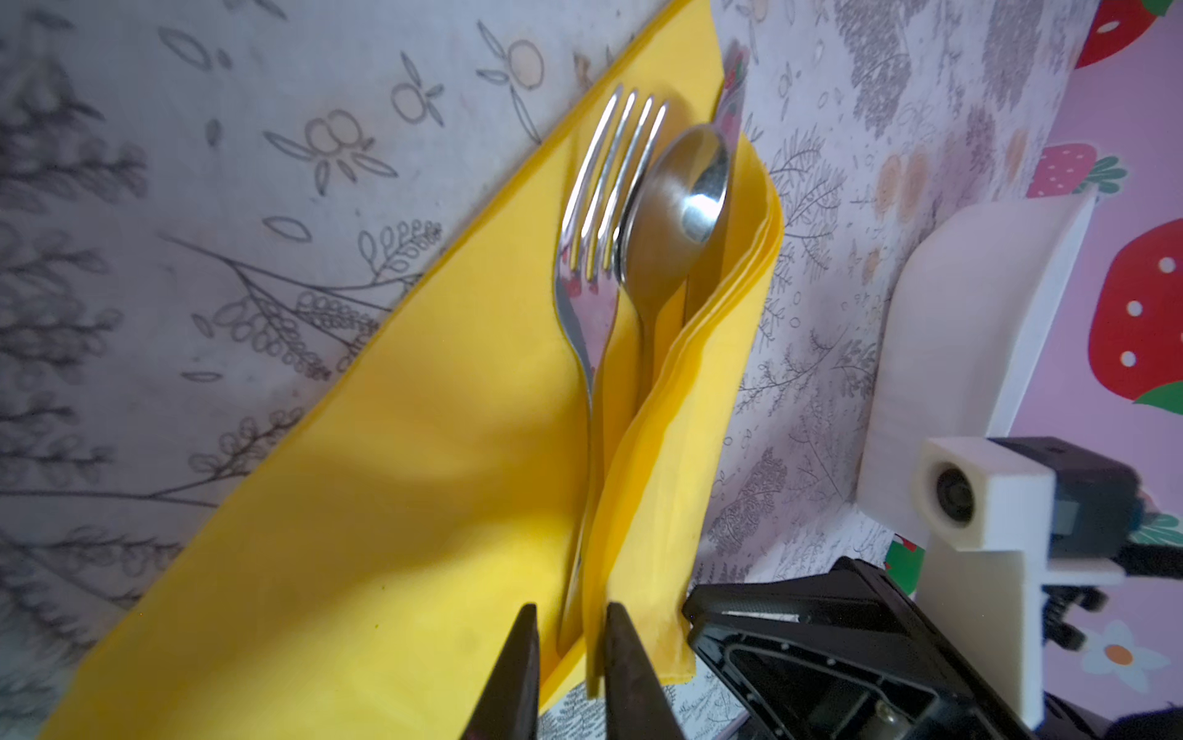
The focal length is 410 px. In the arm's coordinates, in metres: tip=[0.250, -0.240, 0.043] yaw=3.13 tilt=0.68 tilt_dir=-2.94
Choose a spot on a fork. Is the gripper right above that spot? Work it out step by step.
Fork: at (604, 185)
Where the gripper would land: (504, 554)
Gap right in the picture ≈ 0.031 m
Gap up in the picture ≈ 0.089 m
Picture right, in the arm's axes = (cos(yaw), sin(yaw)) = (cos(3.13), sin(3.13)) = (-1.000, 0.012)
Picture up, in the arm's axes = (-sin(yaw), cos(yaw)) = (-0.012, -1.000)
Move = gap right · picture right + gap up · picture up = 0.031 · (-1.000, 0.012) + 0.089 · (-0.012, -1.000) = (-0.032, -0.089) m
New position = tip + move = (0.250, -0.240) + (-0.032, -0.089) = (0.218, -0.329) m
Length of the move = √((-0.032)² + (-0.089)²) = 0.095 m
Lined up (within 0.02 m)? 0.095 ≥ 0.02, so no
